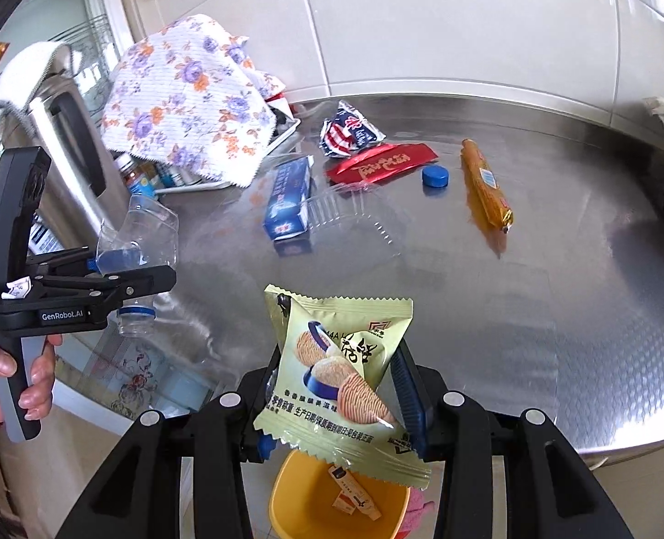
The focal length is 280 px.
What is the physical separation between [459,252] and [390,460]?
20.3 centimetres

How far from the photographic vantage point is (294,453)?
1.314ft

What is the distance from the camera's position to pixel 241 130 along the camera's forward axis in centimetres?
40.5

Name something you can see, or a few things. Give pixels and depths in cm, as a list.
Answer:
- steel table (551, 317): 16.8 cm
- pale green snack wrapper (339, 371): 8.4 cm

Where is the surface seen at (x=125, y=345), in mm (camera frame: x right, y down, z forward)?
(-579, 207, 612)

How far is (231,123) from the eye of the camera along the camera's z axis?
1.297 feet

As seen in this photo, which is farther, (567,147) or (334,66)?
(334,66)

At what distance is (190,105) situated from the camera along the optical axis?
393mm

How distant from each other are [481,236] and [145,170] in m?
0.560

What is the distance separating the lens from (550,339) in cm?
15.8

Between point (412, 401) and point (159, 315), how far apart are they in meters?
0.283

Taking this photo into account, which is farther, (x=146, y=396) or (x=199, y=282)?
(x=146, y=396)

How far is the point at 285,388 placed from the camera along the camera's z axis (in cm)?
8.2

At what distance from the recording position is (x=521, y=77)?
1.072 feet

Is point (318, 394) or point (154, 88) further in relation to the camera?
point (154, 88)

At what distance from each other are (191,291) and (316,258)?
0.140 metres

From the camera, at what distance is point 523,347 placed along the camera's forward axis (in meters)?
0.161

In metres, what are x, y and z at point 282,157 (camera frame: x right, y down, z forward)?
(-0.085, -0.190, 0.450)
